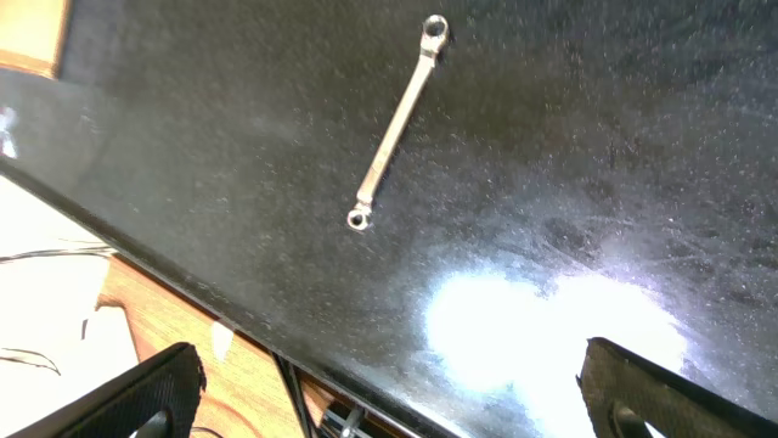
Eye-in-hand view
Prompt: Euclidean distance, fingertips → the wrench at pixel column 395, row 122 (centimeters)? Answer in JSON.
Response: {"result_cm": 29.0}

